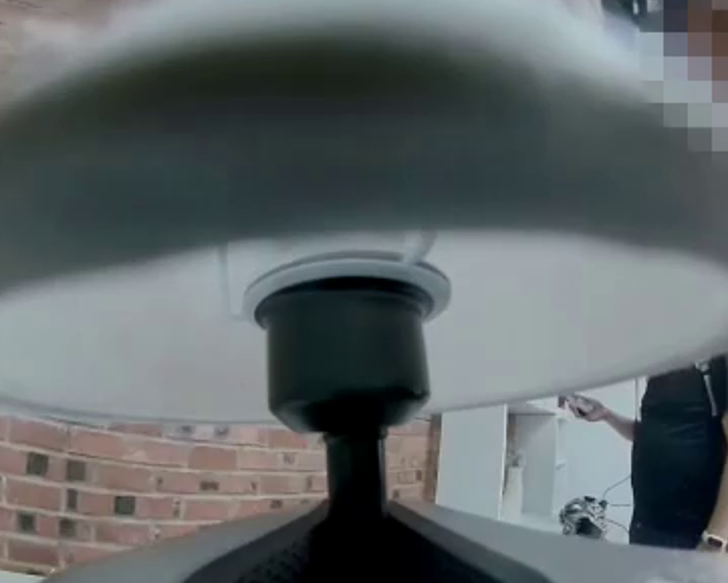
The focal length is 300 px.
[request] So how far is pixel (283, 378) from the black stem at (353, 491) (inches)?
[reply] 1.6 inches
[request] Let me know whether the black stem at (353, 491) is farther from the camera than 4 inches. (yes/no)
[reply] no
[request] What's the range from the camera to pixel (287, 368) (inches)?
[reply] 3.2 inches
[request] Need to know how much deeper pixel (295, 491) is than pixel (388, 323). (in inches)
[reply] 22.6 inches
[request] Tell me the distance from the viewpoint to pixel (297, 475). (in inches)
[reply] 26.7 inches
